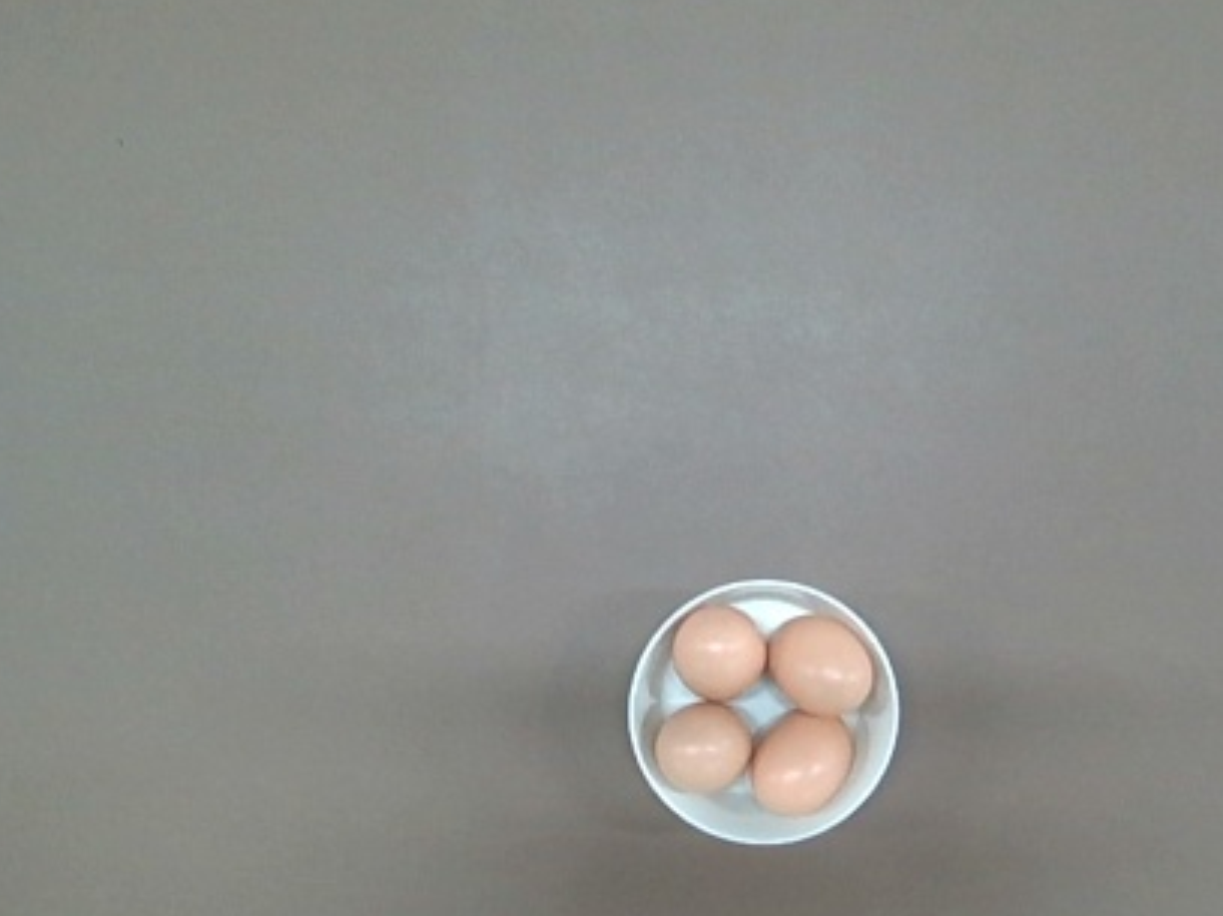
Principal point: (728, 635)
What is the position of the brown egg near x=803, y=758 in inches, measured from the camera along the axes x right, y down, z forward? (1.3, 2.1, 20.3)
